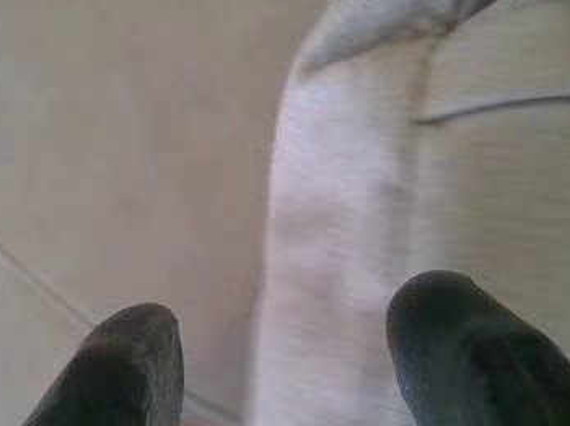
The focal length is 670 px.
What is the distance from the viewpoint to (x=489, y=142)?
116mm

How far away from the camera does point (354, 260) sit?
0.406ft

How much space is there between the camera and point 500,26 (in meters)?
0.12

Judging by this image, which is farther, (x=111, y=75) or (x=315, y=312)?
(x=111, y=75)

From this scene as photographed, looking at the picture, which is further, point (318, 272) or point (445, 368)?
point (318, 272)

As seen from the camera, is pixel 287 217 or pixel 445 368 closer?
pixel 445 368

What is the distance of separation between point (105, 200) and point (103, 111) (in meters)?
0.06

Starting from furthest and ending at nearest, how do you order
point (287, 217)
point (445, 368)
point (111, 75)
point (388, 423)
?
1. point (111, 75)
2. point (287, 217)
3. point (388, 423)
4. point (445, 368)

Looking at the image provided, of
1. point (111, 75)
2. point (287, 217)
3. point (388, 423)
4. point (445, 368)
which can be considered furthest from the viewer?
point (111, 75)

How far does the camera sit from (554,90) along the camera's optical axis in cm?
11.4

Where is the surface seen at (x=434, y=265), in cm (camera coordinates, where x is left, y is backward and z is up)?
(-2.6, -11.8, -0.9)

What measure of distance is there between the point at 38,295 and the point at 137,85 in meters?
0.14

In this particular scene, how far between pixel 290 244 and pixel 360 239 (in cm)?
1.7

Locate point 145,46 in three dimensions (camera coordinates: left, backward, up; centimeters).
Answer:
(8.5, -40.8, 10.2)

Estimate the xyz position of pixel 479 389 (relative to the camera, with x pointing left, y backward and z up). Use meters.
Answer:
(-0.021, -0.075, -0.020)

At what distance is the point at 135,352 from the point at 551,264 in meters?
0.07

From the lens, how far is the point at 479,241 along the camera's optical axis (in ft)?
0.38

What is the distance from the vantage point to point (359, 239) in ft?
0.41

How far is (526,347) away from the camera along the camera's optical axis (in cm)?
7.7

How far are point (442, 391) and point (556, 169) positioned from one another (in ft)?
0.16

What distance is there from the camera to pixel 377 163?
4.84 inches

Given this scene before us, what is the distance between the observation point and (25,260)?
37.8cm
